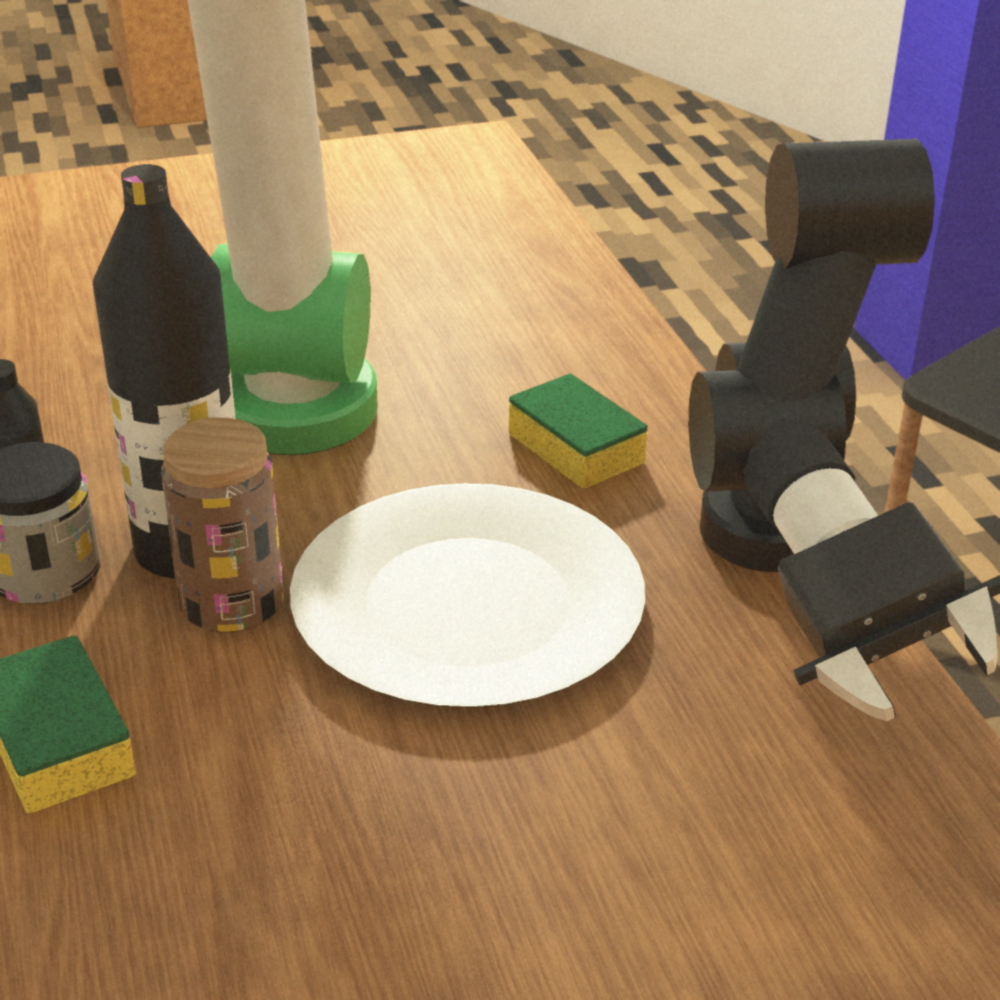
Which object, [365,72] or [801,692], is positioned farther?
[365,72]

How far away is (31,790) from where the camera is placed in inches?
40.05

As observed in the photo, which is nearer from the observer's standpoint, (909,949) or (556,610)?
(909,949)

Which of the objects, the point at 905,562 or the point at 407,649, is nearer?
the point at 905,562

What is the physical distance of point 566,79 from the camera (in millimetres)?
4463

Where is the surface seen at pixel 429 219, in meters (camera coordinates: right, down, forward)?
(-0.076, -0.301, 1.736)

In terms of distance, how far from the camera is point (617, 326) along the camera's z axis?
1.550m

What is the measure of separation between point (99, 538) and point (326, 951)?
0.452 metres

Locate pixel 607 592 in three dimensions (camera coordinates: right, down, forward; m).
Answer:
(0.080, 0.069, 1.199)

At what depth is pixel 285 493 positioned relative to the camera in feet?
4.328

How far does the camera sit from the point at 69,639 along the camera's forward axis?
1107mm

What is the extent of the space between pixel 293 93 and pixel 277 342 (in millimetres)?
218

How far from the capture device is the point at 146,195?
107.5cm

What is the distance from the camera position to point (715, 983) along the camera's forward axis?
0.927 m

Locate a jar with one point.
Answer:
[44, 524]

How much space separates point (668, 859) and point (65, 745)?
0.386 meters

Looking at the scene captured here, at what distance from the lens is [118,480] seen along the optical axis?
1332 mm

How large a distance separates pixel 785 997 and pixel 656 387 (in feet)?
2.175
